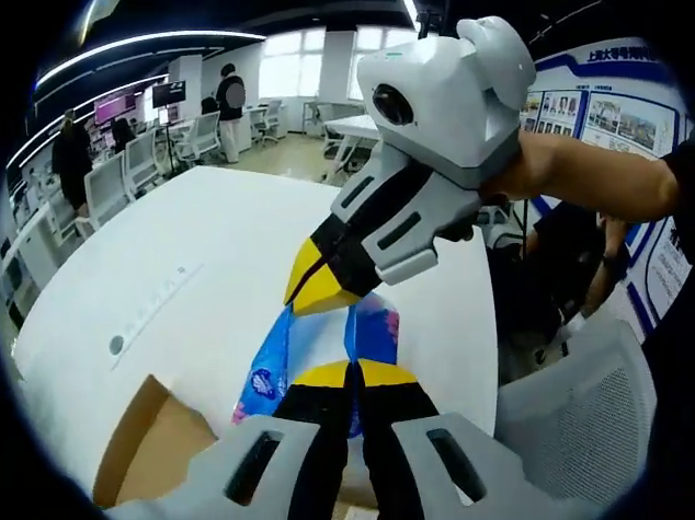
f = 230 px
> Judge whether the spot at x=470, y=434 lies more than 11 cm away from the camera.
Nope.
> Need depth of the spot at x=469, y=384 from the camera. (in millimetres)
263 mm.
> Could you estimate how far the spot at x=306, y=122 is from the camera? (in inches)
164.4 in.
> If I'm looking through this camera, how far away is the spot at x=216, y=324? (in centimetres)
30.8 cm.
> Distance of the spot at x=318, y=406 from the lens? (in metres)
0.066 m.
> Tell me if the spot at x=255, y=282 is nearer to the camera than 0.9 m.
Yep.
